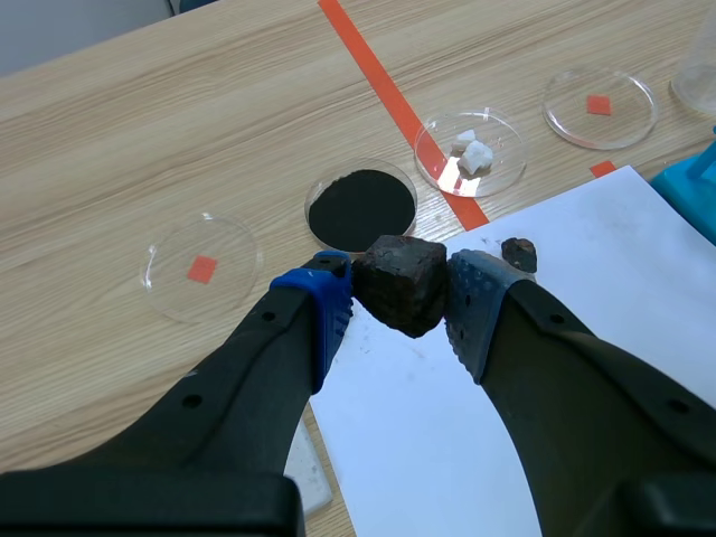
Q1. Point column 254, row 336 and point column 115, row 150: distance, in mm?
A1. 388 mm

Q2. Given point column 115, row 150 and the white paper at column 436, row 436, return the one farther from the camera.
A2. point column 115, row 150

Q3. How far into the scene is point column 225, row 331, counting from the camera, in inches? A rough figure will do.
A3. 12 in

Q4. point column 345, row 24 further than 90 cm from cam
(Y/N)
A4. N

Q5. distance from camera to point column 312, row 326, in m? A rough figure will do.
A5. 0.12 m

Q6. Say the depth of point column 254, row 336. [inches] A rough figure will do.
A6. 4 in

